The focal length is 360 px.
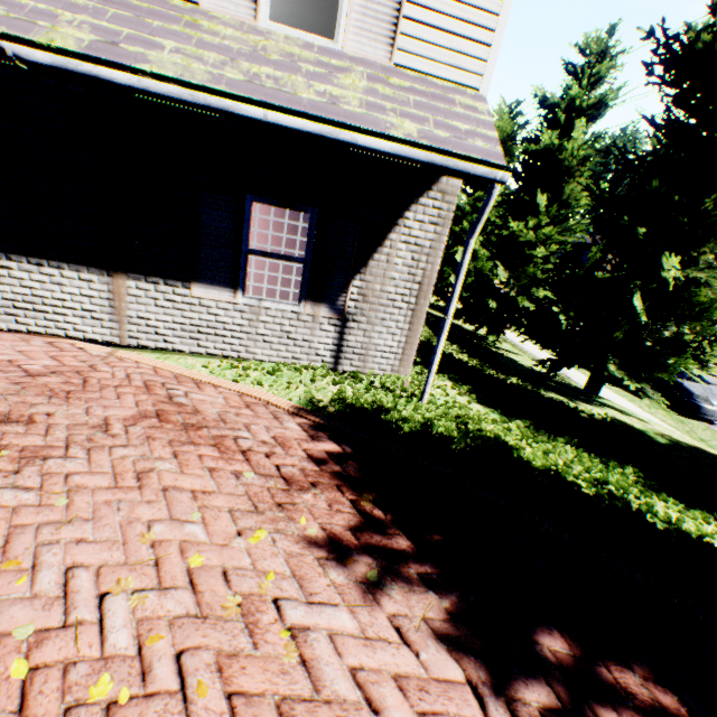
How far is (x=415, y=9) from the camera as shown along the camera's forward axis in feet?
15.1

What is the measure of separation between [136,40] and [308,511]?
4.97m

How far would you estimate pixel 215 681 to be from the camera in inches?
74.1

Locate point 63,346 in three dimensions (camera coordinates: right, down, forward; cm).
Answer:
(-440, -18, 534)

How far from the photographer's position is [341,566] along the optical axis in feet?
8.68

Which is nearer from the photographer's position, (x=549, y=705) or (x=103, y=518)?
(x=549, y=705)

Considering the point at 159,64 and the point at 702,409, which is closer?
the point at 159,64

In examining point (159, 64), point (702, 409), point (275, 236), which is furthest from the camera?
point (702, 409)

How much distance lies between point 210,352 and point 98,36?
3906 mm

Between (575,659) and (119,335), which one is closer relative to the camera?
(575,659)

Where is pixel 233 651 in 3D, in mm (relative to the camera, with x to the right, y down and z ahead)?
(-705, 1654, 2023)

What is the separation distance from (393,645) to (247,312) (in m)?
4.81

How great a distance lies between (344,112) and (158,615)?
4.75 metres

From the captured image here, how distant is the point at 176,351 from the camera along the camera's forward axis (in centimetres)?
604

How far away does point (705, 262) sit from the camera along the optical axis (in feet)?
27.4

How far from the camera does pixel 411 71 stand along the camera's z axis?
190 inches

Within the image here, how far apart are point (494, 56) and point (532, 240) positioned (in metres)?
9.51

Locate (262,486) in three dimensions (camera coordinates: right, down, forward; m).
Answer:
(-0.88, 1.18, 3.29)

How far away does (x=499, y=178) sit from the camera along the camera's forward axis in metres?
4.16

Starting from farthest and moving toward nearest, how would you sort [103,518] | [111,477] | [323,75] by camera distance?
[323,75] → [111,477] → [103,518]

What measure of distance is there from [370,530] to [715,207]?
10177 millimetres

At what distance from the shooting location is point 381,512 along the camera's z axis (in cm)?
322

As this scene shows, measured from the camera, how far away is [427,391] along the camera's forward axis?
548 cm
